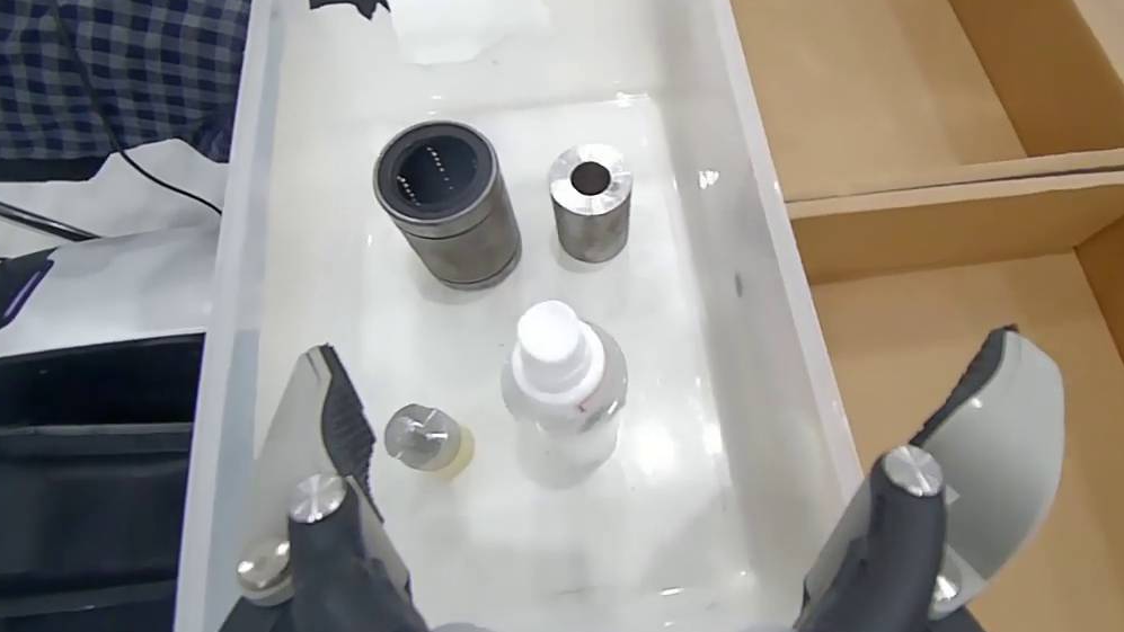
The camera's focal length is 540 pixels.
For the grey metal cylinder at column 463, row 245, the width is 4.7 cm.
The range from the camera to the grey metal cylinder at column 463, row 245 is 24.2 cm.
